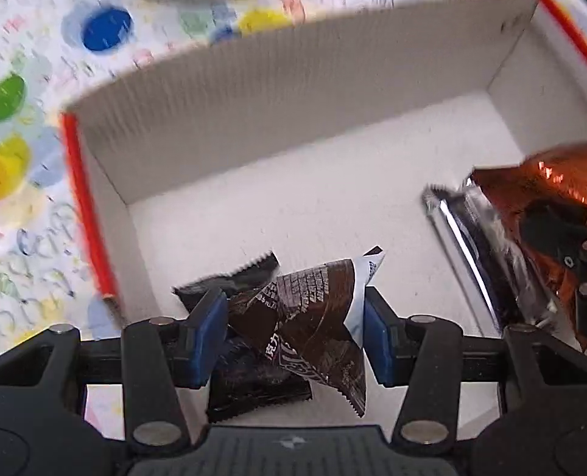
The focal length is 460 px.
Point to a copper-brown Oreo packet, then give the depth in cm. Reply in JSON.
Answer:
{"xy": [573, 171], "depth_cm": 17.8}

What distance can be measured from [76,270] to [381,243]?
0.18m

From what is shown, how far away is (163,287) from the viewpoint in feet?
0.84

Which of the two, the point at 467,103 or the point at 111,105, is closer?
the point at 111,105

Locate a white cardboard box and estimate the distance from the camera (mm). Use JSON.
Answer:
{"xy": [297, 78], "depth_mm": 224}

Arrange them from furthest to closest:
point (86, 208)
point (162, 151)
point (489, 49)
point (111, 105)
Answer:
point (489, 49), point (162, 151), point (111, 105), point (86, 208)

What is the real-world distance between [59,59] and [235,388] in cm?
27.4

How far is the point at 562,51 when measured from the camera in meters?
0.22

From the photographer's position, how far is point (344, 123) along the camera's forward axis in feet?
0.92

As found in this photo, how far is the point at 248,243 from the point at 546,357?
200 mm

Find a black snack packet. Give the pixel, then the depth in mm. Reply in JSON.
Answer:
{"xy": [254, 385], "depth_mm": 220}

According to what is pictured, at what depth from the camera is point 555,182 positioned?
0.18 metres

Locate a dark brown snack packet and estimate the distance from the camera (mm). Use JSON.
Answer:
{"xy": [303, 321], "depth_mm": 138}

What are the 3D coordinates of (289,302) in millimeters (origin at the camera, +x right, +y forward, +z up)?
(-1, 141, -20)

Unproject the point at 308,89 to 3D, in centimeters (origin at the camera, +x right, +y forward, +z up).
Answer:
(0.8, 23.5, 7.9)

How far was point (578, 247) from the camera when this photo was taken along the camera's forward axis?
0.16 metres

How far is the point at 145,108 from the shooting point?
7.83 inches

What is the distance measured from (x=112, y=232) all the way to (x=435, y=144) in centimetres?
21.5

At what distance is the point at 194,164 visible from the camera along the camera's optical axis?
256 mm

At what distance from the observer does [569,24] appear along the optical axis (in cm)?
21.0

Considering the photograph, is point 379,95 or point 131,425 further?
point 379,95
